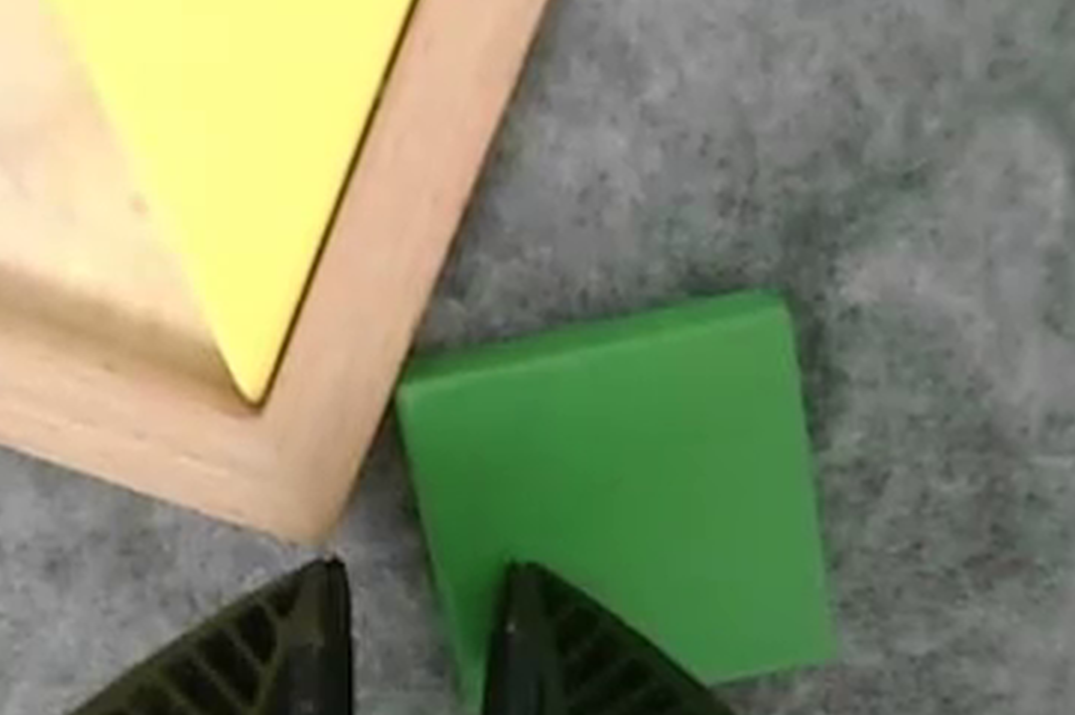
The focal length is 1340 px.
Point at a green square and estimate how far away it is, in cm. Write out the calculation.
Position in the image: (629, 472)
Endpoints: (426, 547), (815, 469)
Apparent size = √((815 − 426)² + (547 − 469)²) = 397 px
Actual size ≈ 3.6 cm
Depth = focal length × actual size ÷ apparent size = 1340 × 3.6 ÷ 397 = 12.2 cm
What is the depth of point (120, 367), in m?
0.117
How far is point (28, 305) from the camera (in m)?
0.118
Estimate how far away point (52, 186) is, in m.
0.119
